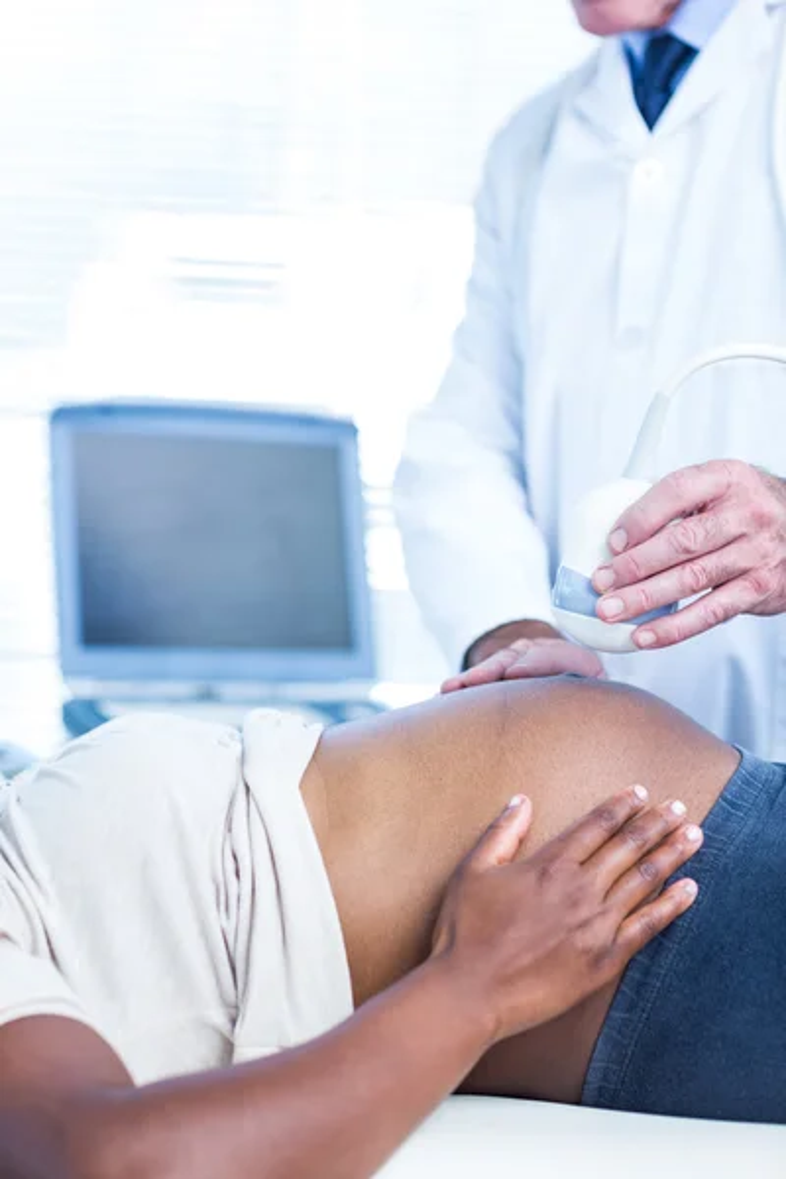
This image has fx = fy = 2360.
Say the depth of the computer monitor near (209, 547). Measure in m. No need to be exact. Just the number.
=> 2.7
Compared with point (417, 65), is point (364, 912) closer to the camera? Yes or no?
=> yes
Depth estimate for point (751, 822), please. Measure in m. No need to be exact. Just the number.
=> 1.5
